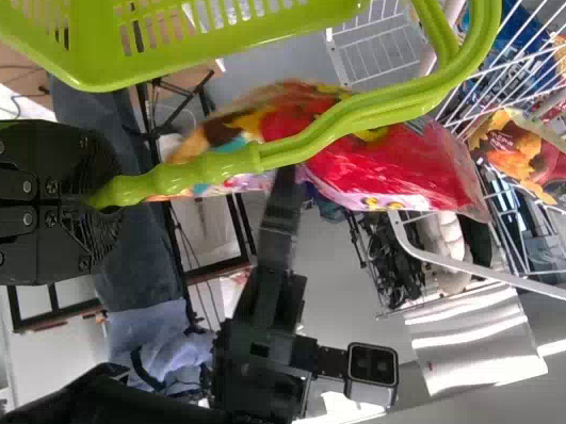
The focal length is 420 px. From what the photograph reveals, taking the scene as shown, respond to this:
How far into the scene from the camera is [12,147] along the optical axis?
132 mm

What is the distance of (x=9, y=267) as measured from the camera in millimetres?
135

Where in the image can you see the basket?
(91, 3)

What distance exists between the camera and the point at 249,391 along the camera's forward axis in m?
0.329

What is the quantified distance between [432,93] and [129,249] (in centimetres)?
119.8

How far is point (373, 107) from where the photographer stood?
0.521 feet

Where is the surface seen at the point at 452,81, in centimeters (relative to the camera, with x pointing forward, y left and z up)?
(15.3, -6.1, 4.8)

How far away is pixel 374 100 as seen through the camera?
0.158 m

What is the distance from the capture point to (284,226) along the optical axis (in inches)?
11.52

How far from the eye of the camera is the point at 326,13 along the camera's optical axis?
0.306 meters

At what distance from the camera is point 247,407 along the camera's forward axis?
33.1 centimetres

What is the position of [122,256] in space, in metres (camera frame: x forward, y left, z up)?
(1.220, 0.476, -0.130)
